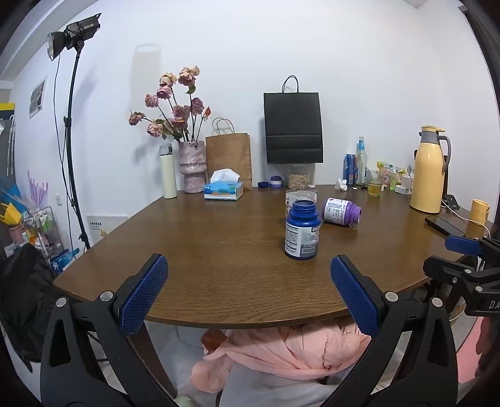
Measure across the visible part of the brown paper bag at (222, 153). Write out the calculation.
True span ≈ 20.7 cm
Edge pixels: (206, 154), (250, 152)
Span in pixels = √((250 − 206)² + (154 − 152)²) = 44 px
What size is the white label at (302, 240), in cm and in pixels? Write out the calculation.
True span ≈ 5.9 cm
Edge pixels: (285, 238), (318, 242)
Span in pixels = √((318 − 285)² + (242 − 238)²) = 33 px
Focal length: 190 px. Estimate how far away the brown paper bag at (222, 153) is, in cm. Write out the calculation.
Depth = focal length × true span ÷ span in pixels = 190 × 20.7 ÷ 44 = 89.4 cm
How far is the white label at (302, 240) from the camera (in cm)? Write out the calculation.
Depth = focal length × true span ÷ span in pixels = 190 × 5.9 ÷ 33 = 34.0 cm
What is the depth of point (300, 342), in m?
0.242
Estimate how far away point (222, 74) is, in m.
0.809
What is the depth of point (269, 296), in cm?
24.5
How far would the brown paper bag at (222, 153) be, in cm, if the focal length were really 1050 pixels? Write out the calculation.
Depth = focal length × true span ÷ span in pixels = 1050 × 20.7 ÷ 44 = 494.0 cm
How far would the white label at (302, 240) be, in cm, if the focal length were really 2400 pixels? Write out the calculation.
Depth = focal length × true span ÷ span in pixels = 2400 × 5.9 ÷ 33 = 429.1 cm
